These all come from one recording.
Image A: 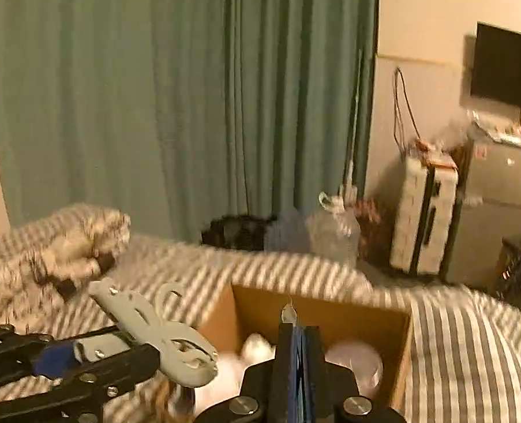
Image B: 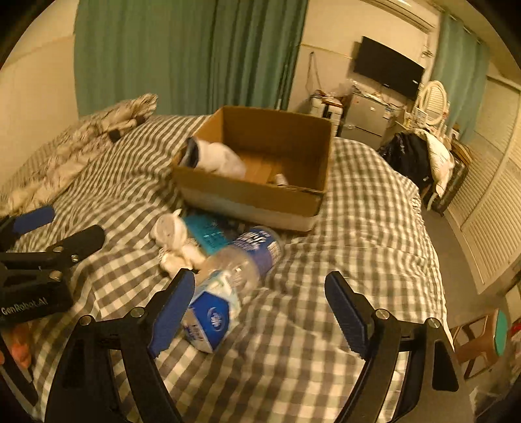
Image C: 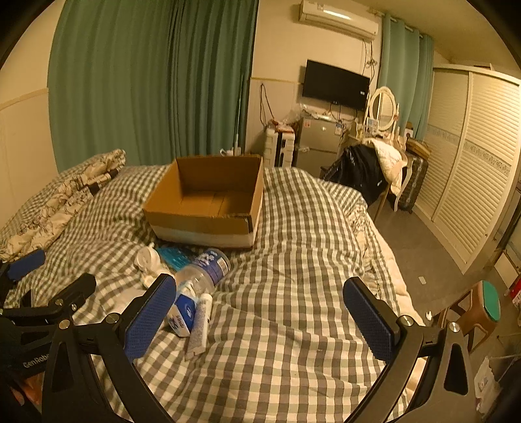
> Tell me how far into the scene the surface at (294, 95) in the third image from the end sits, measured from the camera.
212.3 centimetres
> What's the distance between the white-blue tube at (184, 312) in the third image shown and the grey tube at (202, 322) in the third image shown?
2.5 centimetres
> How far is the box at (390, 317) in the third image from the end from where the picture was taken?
35.5 centimetres
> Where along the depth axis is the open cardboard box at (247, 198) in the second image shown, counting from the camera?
26.1 centimetres
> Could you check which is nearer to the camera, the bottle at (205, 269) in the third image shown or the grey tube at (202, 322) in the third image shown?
the grey tube
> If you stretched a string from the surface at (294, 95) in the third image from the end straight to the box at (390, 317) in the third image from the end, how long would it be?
195.5 centimetres
